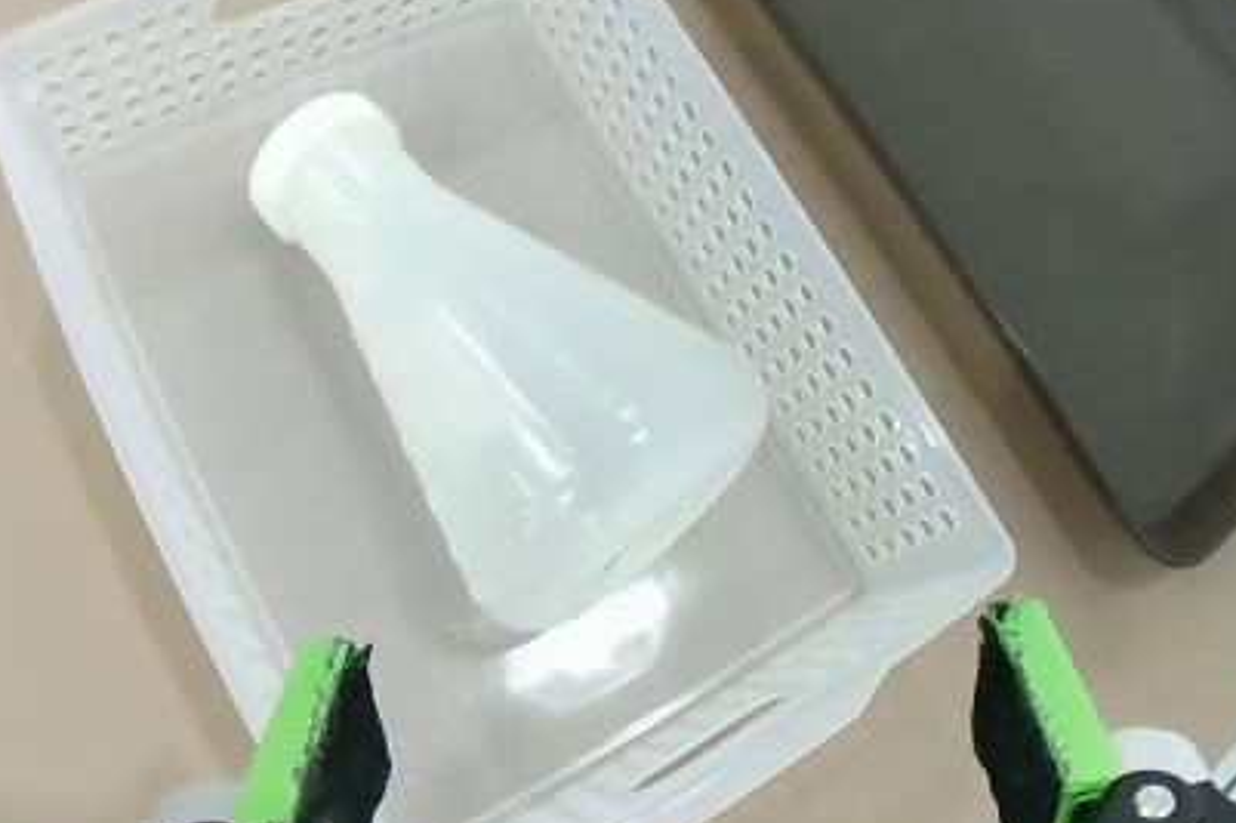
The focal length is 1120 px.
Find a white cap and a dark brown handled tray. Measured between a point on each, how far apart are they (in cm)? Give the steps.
White cap: pixel (337, 121), depth ≈ 33.8 cm
Dark brown handled tray: pixel (1049, 60), depth ≈ 49.2 cm
Offset across the image ≈ 29.8 cm
Depth offset = 49.2 - 33.8 = 15.4 cm
Total distance = sqrt(offset across the image^2 + depth offset^2) = sqrt(29.8^2 + 15.4^2) = 33.5 cm
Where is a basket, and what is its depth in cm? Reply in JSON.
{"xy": [482, 1], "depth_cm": 41.3}
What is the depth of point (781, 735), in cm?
28.6
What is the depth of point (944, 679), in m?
0.383
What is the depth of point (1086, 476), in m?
0.425
